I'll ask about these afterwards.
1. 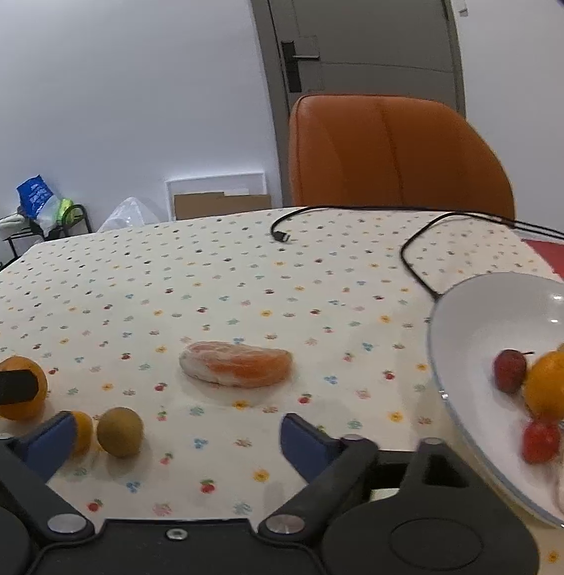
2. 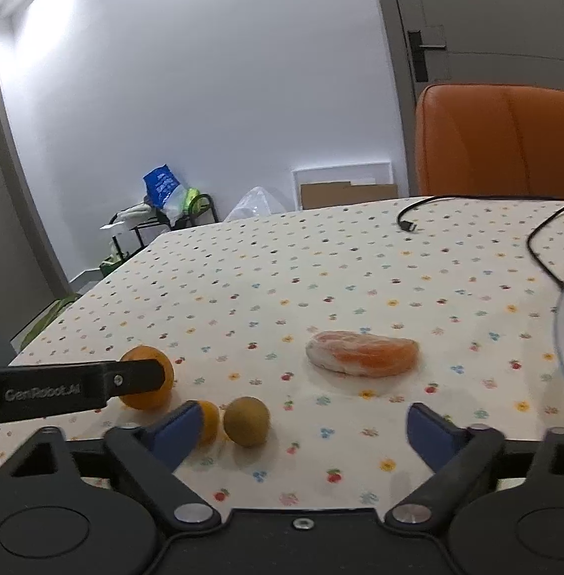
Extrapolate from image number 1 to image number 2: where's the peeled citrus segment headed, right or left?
right
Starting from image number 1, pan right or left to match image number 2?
left
